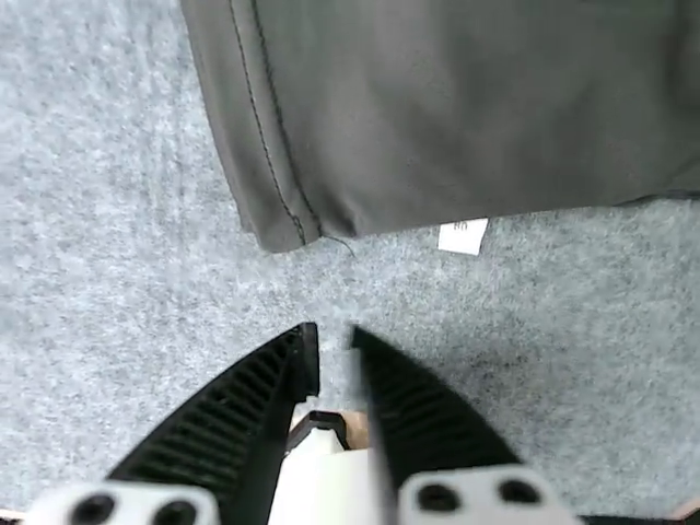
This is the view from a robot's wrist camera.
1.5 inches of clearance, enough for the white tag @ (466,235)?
Yes

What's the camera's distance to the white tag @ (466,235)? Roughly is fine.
7 inches

